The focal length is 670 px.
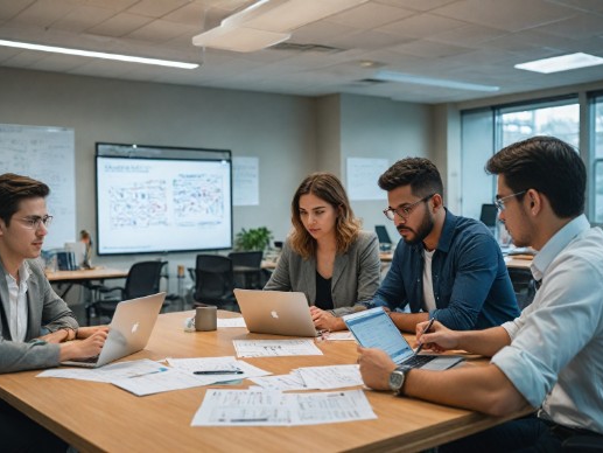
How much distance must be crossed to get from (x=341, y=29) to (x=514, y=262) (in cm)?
257

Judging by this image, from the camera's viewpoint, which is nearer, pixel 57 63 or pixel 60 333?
pixel 60 333

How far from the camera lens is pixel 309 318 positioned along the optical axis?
8.48 ft

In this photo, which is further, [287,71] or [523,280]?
[287,71]

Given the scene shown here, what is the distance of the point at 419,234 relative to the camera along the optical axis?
8.83 ft

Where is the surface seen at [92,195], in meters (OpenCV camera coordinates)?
(-2.36, -0.35, 7.51)

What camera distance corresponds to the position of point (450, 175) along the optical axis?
997 cm

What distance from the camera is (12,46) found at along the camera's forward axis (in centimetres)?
554

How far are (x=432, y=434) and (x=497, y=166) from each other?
77cm

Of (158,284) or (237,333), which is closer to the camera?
(237,333)

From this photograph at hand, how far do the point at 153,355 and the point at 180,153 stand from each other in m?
6.00

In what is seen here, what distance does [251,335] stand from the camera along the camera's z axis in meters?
2.68

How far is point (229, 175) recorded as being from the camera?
8573mm

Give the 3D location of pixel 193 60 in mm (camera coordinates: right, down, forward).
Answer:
(-1012, -1550, 6218)

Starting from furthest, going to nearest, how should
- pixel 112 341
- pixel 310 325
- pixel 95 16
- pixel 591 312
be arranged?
pixel 95 16 → pixel 310 325 → pixel 112 341 → pixel 591 312

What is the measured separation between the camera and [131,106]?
7761 mm

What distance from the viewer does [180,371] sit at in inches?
81.4

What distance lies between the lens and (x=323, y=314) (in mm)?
2745

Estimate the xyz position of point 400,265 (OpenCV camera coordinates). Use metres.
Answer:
(0.43, 0.17, 2.94)

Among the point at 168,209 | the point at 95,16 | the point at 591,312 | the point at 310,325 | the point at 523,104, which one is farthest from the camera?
the point at 523,104

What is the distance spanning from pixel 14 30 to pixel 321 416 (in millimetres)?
4882

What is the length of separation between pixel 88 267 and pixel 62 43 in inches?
84.4

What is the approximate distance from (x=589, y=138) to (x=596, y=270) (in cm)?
767
